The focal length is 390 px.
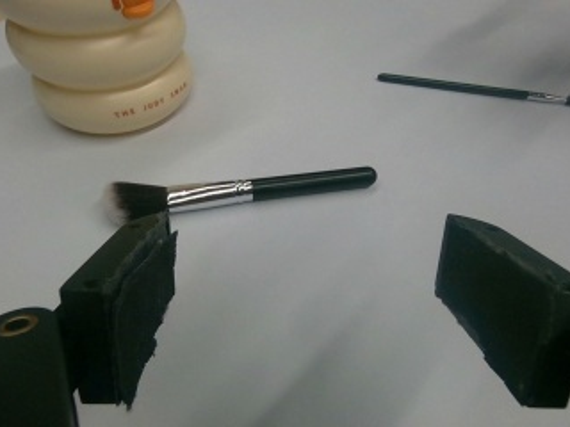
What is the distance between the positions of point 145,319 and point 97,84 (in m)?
0.18

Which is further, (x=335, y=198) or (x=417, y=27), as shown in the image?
(x=417, y=27)

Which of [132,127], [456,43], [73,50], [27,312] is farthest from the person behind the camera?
[456,43]

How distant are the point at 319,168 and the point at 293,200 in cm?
3.2

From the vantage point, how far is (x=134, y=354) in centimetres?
7.4

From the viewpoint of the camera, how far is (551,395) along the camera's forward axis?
7.2 cm

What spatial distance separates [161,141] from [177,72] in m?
0.04

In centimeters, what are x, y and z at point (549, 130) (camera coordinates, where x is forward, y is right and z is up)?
(28.2, 19.0, 6.0)

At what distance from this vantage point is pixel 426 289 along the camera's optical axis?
19.4 centimetres

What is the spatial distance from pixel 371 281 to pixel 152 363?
0.356 ft

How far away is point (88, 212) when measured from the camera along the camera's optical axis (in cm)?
20.8

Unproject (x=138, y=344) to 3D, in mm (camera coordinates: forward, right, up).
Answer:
(75, -29, -26)

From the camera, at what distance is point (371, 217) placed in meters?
0.22

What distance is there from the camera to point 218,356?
0.17 meters

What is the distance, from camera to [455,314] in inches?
3.67

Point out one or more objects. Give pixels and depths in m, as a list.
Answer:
- thin black brush (488, 91): 0.305 m
- short black-handled powder brush (239, 189): 0.214 m

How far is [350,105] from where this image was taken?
0.29 metres

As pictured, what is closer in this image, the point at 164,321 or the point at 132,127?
the point at 164,321
